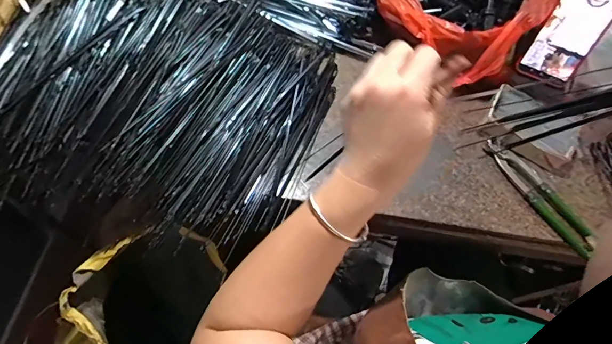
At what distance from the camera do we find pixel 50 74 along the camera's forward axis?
0.47 metres

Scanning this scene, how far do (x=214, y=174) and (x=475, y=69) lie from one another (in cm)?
42.3

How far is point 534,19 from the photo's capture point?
1.635 ft

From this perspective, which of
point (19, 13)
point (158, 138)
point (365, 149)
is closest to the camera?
point (365, 149)

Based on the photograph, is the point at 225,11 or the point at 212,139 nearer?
the point at 212,139

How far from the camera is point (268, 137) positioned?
502 mm

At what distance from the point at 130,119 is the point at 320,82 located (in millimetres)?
282

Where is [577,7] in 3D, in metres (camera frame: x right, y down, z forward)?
(0.374, -0.226, 0.503)

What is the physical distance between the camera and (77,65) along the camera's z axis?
1.545 feet

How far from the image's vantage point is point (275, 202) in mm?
477

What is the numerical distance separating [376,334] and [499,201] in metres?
0.33

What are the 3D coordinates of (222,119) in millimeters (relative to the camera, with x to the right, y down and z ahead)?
(-112, -70, 486)

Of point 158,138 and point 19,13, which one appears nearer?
point 158,138

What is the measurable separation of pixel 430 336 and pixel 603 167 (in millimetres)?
490

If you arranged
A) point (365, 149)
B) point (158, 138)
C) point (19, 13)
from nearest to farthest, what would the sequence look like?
point (365, 149) < point (158, 138) < point (19, 13)

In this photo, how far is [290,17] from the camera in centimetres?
60.1

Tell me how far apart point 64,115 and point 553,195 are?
2.180 feet

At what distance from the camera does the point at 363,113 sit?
0.27 metres

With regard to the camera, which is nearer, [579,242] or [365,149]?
[365,149]

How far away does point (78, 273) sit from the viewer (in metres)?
0.49

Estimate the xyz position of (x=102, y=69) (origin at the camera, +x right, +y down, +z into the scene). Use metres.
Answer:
(-0.261, -0.132, 0.468)

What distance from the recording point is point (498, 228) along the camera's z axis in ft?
1.64

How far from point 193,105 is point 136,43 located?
0.371 feet
